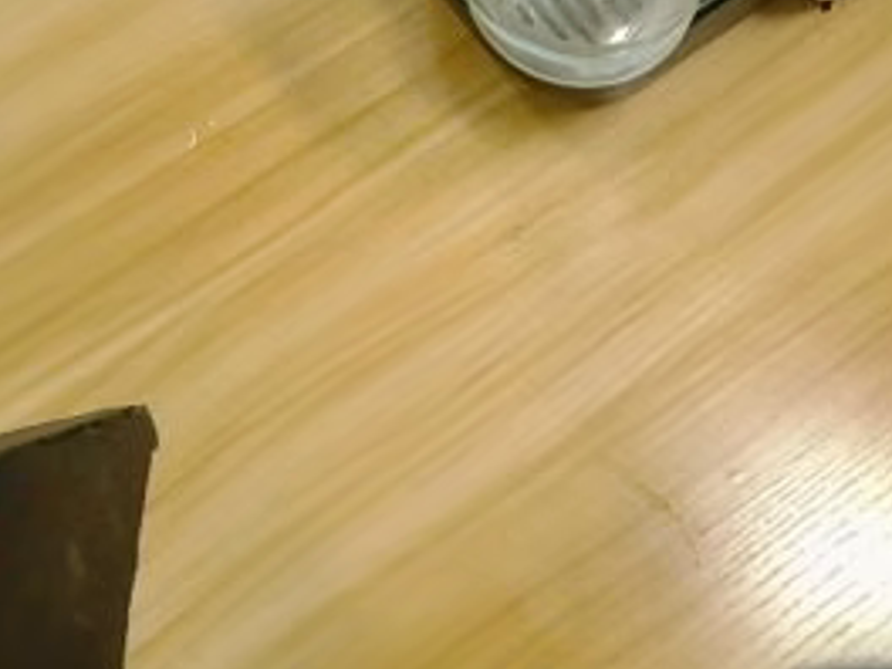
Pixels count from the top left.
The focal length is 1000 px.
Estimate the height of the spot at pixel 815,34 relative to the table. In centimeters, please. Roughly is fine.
0 centimetres
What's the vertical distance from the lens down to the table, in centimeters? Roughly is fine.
27 centimetres
